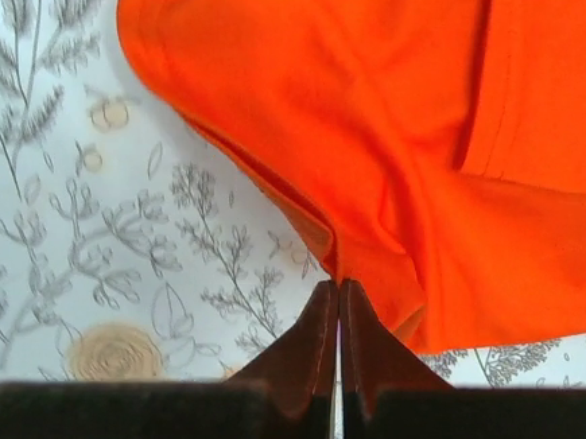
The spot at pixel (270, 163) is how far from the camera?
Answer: 19.8cm
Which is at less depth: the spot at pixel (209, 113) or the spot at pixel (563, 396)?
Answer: The spot at pixel (563, 396)
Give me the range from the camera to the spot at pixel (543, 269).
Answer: 22.6cm
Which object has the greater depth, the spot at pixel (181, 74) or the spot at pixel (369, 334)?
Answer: The spot at pixel (181, 74)
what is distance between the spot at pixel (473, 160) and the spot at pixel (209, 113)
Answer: 10.2cm
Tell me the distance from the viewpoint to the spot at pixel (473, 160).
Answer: 20.1cm
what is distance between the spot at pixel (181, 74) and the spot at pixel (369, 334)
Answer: 12.7cm
